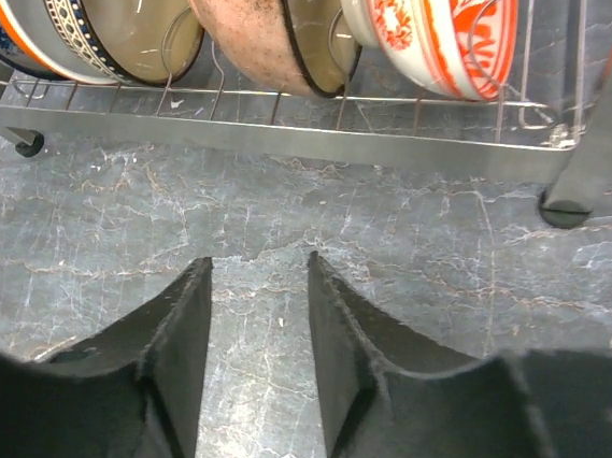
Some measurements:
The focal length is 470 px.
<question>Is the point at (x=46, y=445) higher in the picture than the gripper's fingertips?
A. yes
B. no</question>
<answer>B</answer>
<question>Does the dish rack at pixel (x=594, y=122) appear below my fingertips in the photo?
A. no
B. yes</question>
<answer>A</answer>
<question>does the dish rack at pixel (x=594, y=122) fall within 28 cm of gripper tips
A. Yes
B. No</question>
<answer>A</answer>
